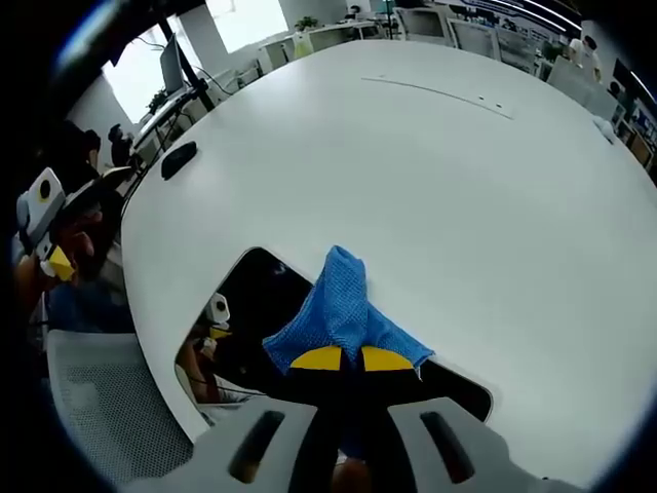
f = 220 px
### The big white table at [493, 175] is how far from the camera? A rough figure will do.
17 cm

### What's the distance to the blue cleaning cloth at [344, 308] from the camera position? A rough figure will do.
10 cm

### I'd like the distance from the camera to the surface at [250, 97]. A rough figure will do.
45 cm

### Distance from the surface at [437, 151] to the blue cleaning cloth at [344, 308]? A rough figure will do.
20 cm

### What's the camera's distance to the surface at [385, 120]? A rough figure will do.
25 cm

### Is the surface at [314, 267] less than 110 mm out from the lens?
no

